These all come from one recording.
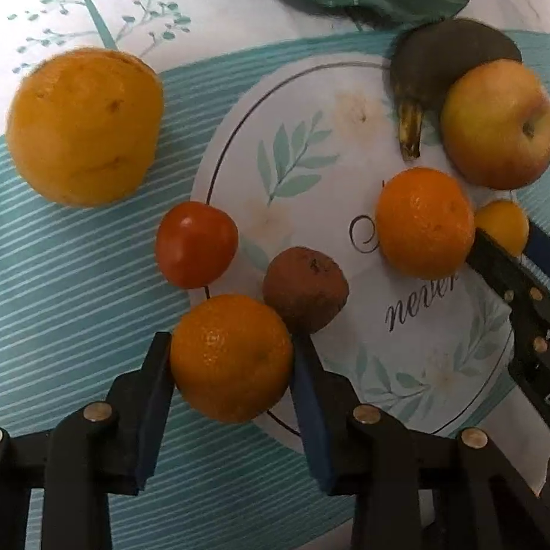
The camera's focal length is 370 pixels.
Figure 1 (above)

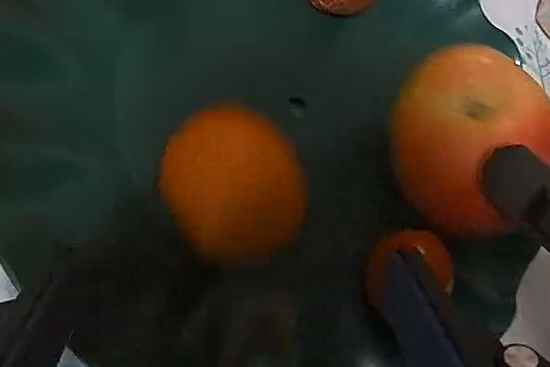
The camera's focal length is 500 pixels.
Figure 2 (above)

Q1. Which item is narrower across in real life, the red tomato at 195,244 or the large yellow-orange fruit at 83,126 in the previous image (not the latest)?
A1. the red tomato

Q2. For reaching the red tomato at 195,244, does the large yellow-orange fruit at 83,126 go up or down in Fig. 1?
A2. down

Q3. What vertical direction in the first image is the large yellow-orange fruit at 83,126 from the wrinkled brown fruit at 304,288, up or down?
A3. up

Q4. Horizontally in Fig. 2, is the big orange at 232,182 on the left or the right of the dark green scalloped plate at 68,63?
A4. right

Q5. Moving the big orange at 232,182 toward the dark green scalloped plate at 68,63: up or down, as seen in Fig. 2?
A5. up

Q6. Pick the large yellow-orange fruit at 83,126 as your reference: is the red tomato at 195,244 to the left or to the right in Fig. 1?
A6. right

